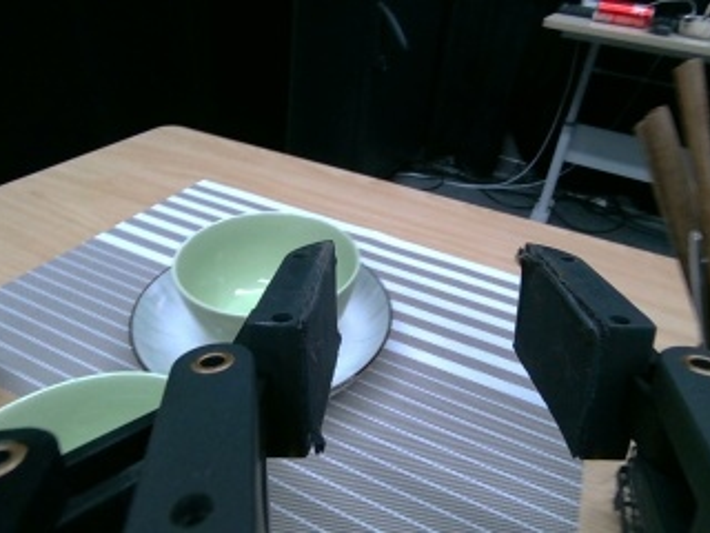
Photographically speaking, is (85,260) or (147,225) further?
(147,225)

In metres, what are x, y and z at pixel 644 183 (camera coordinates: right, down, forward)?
(1.211, -0.349, 1.924)

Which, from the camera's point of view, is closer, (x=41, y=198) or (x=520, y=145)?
(x=41, y=198)

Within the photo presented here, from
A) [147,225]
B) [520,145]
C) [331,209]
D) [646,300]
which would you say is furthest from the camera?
[520,145]

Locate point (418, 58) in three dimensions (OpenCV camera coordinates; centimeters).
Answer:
(24.1, -78.3, 180.1)

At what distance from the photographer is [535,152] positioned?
201.4 centimetres

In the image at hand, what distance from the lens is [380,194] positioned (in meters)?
0.571

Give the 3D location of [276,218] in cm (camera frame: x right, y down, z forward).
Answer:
(-5.9, -3.7, 37.4)

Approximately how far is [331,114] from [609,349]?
1624 mm

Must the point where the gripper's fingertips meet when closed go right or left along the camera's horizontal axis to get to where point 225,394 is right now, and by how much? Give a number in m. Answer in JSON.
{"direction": "left", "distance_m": 0.033}

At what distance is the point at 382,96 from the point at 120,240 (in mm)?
1362

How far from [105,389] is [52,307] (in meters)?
0.205

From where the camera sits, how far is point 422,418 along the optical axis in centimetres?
31.2

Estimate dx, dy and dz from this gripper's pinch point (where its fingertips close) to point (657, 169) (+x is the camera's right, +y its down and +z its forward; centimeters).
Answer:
(11.1, -4.7, 8.3)

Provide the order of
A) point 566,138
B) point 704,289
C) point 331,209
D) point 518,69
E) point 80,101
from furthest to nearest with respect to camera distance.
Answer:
1. point 518,69
2. point 566,138
3. point 80,101
4. point 331,209
5. point 704,289

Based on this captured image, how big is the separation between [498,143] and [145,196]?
70.28 inches

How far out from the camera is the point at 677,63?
5.202 feet

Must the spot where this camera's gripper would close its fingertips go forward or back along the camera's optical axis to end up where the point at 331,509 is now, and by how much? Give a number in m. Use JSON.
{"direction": "forward", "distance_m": 0.151}

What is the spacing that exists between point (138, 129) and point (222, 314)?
1367 mm

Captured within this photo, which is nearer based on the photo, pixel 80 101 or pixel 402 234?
pixel 402 234

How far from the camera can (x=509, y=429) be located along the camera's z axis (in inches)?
12.10

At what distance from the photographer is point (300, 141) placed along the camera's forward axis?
1.681 m

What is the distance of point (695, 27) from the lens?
1.192 metres

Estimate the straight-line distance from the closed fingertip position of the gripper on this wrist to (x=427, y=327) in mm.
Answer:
278

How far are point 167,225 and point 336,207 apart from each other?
0.566 ft

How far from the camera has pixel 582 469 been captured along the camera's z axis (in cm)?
28.5

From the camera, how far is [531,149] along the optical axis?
6.628 ft
